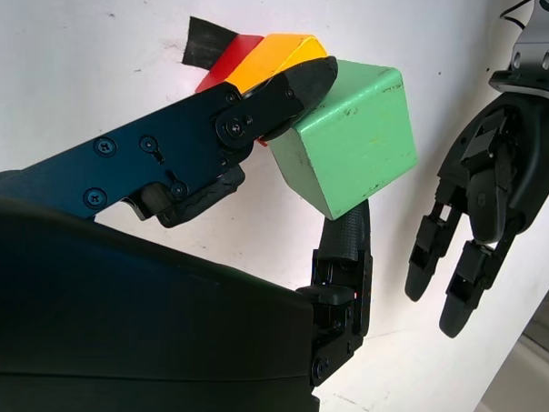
[request] what is distance of the point at 354,18 to the camera
Tell me briefly.
[reply] Roughly 27.7 cm from the viewpoint.
[request] In this picture, how far from the camera is the point at 547,155? Tell me briefly.
[reply] It's about 25.5 cm away.
[request] How far apart are the point at 101,40 and the point at 547,155 in real space, point to point? Tell me briefly.
[reply] Roughly 31.3 cm in a straight line.
